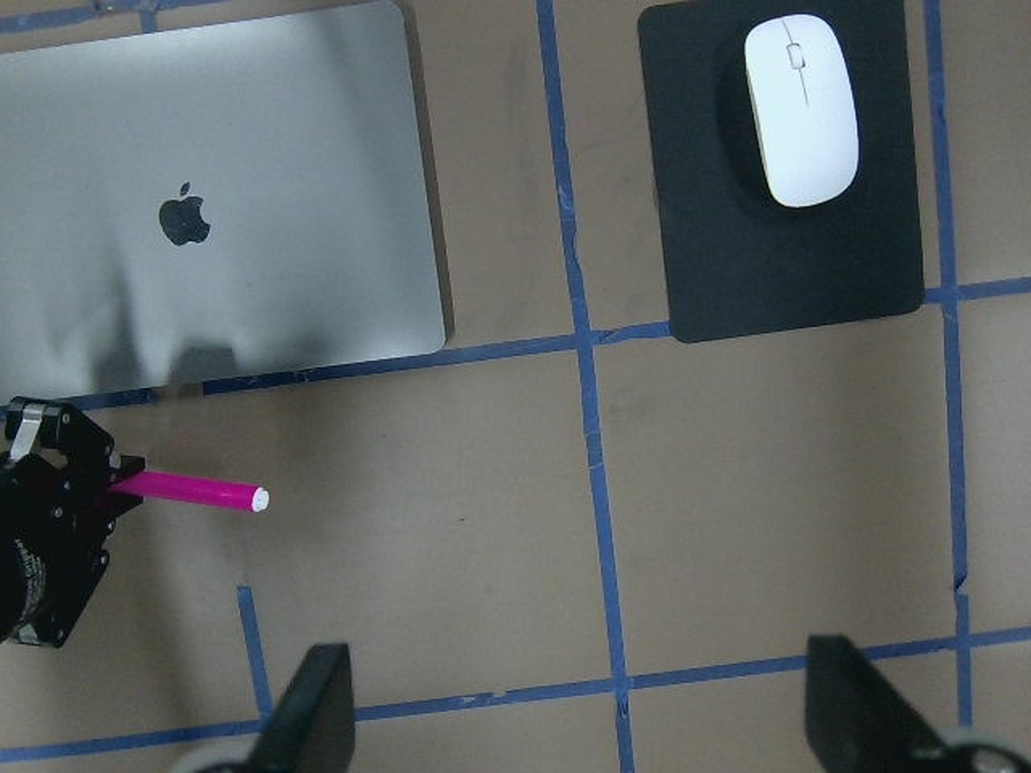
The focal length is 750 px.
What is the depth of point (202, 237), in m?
0.472
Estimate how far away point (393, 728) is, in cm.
52.5
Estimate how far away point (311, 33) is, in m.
0.456
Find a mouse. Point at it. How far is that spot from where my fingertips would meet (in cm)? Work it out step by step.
Where the fingertips would meet: pixel (573, 656), depth ~ 16.0 cm
Mouse: pixel (799, 87), depth ~ 44.3 cm
Forward = object depth - fingertip depth = 44.3 - 16.0 = 28.3 cm
Right of the fingertips ~ 15.5 cm
Down from the fingertips ~ -23.5 cm
Total distance = sqrt(forward**2 + right**2 + down**2) = sqrt(28.3**2 + 15.5**2 + (-23.5)**2) = 39.9 cm
